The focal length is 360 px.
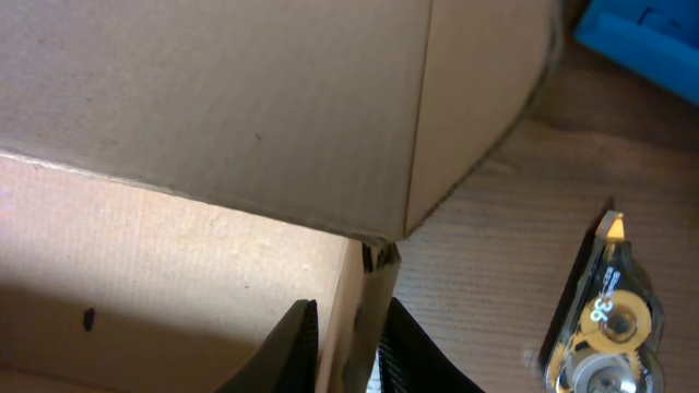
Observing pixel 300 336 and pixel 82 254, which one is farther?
pixel 82 254

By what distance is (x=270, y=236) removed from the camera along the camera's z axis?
0.162 meters

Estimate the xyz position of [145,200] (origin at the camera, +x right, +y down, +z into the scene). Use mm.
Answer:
(-91, 2, 160)

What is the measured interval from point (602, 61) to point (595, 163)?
43 mm

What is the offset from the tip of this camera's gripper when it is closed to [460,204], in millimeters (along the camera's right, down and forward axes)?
(51, -30, 64)

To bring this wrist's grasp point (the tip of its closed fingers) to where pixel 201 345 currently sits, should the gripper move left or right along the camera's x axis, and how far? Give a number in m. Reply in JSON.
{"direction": "left", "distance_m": 0.070}

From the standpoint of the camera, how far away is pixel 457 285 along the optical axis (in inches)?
6.51

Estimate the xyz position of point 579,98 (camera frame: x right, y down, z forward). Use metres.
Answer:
(0.100, -0.041, 0.151)

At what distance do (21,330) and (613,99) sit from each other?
297 mm

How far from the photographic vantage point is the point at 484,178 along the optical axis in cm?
15.7

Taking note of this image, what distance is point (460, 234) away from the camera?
0.530ft

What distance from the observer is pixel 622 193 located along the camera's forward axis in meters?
0.156

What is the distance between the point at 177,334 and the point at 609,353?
0.652 feet

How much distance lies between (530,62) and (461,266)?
3.65 inches

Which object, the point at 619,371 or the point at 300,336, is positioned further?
the point at 619,371

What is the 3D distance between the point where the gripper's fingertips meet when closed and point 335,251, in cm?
6.9

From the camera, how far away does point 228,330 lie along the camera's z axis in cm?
17.0

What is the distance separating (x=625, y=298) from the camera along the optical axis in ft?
0.494

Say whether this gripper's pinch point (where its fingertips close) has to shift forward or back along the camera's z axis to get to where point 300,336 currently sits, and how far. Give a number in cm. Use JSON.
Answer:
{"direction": "back", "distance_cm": 1.9}

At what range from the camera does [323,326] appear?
0.543ft

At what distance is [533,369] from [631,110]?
0.127 meters

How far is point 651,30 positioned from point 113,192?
0.752ft

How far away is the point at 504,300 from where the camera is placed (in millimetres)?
166

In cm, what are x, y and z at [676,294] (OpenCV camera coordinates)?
(15.3, 4.6, 16.3)
